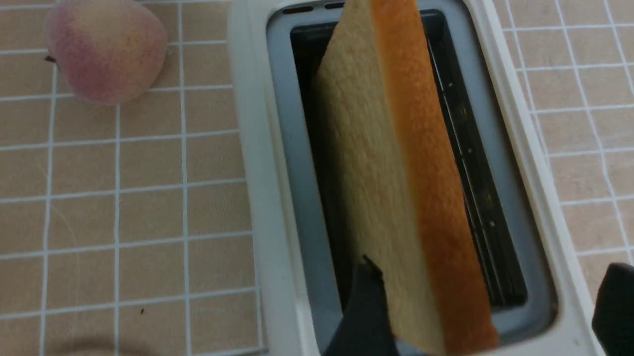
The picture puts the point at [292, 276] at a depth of 157 mm.
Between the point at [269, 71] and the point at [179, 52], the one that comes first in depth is the point at [269, 71].
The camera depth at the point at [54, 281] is 304 mm.
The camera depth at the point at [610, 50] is 438 mm.
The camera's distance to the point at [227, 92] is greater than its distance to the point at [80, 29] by 90 mm.
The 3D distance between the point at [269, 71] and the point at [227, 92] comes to 190 mm.
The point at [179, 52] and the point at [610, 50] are 405 mm apart.
